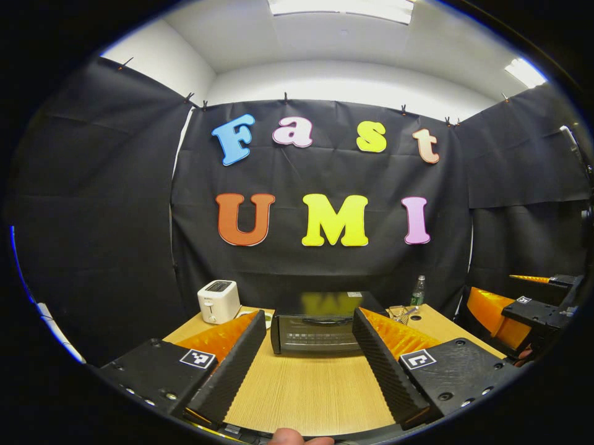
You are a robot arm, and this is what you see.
Operator: Can you tell if the spot at (222, 90) is closer to the camera than the white toaster at (217, 301)? (yes/no)
Robot: no
Operator: How much greater is the camera distance to the spot at (203, 122) than to the black electric oven at (316, 330)?
Robot: 51.9 cm
Operator: Is the distance from the camera to the spot at (310, 311) smaller than the distance from the camera to the spot at (164, 175)? (yes/no)
Robot: yes
Operator: Out of the spot at (207, 296) and the spot at (321, 327), which is closer in?
Robot: the spot at (321, 327)
